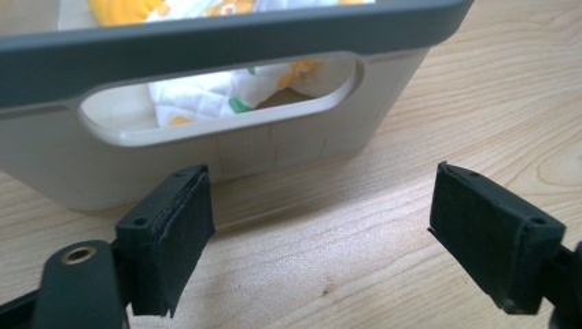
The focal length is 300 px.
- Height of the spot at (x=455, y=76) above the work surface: 0 mm
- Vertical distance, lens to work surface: 135 mm
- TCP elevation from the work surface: 36 mm
